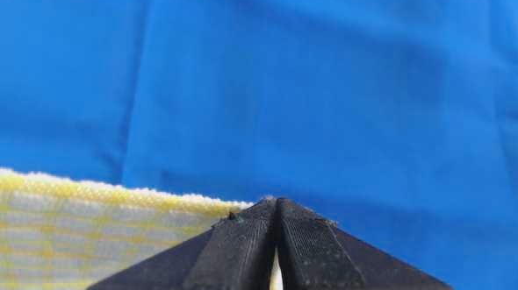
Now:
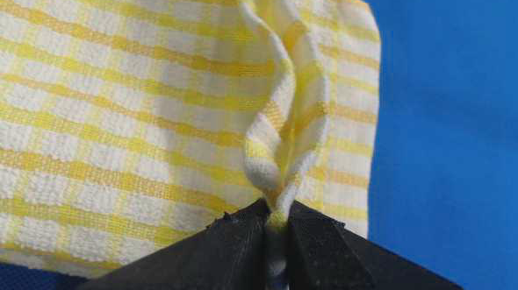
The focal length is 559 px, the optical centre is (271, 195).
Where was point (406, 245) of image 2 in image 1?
out of view
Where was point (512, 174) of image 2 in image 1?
out of view
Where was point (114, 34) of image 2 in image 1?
out of view
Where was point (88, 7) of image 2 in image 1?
out of view
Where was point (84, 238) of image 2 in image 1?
out of view
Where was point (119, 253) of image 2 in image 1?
out of view
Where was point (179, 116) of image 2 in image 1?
out of view
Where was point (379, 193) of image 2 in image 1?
out of view
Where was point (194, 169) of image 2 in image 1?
out of view
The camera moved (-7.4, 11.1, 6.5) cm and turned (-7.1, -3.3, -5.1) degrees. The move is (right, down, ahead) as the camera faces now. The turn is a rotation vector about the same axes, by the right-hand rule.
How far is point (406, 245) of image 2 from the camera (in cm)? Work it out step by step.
Match in image 1: out of view, so can't triangulate
Depth ≈ 21.4 cm
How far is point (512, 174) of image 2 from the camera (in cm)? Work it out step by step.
Match in image 1: out of view, so can't triangulate
Depth ≈ 23.8 cm
